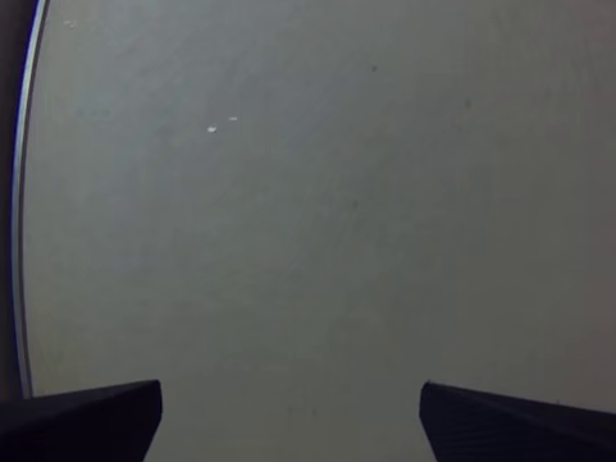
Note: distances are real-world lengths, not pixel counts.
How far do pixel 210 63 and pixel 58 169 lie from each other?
240 mm

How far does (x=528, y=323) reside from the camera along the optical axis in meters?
0.498

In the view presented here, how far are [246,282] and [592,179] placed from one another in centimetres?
46.2

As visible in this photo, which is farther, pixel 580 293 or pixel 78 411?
pixel 580 293

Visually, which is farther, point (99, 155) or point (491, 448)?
point (99, 155)

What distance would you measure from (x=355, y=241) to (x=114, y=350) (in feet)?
1.090

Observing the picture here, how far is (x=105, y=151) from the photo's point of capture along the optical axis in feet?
1.672

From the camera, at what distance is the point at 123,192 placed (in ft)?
1.674

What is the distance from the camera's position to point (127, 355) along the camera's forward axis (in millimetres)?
515

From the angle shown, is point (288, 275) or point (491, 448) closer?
point (491, 448)

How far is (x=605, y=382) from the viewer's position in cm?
49.3

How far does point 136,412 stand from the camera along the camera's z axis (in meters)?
0.083

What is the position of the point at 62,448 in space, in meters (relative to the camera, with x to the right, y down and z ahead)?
(-0.039, 0.034, 0.056)

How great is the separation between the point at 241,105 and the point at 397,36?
0.207m

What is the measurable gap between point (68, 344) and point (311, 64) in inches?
18.71

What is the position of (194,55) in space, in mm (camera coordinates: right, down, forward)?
(-136, -219, 503)

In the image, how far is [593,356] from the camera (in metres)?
0.493

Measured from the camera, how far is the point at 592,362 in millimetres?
494

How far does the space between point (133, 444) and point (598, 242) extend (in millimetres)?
588

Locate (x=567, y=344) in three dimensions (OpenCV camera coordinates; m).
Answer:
(0.343, 0.140, 0.495)

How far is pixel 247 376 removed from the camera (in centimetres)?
51.1
